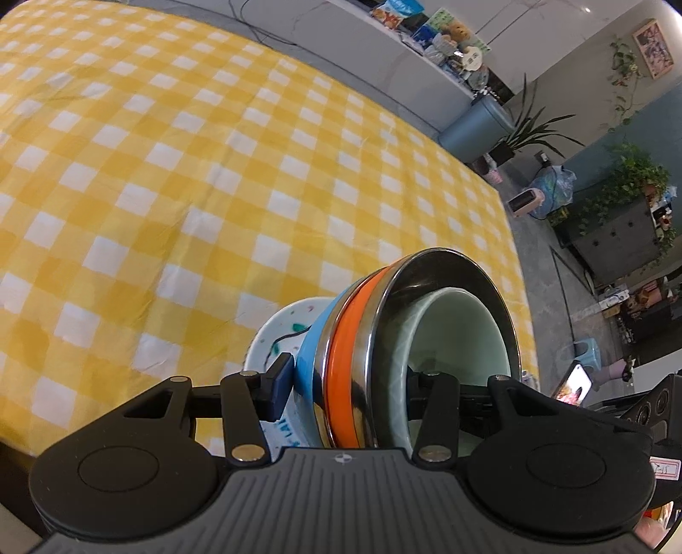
Tell me how far it is between the glossy pale green glazed bowl at [460, 341] and the spot at pixel [510, 87]. Measure in inches.
The distance is about 83.3 in.
What is the direct line distance between the polished steel bowl at [448, 273] and the spot at pixel [173, 497]? Measure in inches.
About 6.0 in.
depth from camera for the spot at pixel [229, 171]
Measure in inches.
About 10.8 in.
Say the depth of the glossy pale green glazed bowl at [460, 341]. Measure in inches.
Its depth is about 6.5 in.
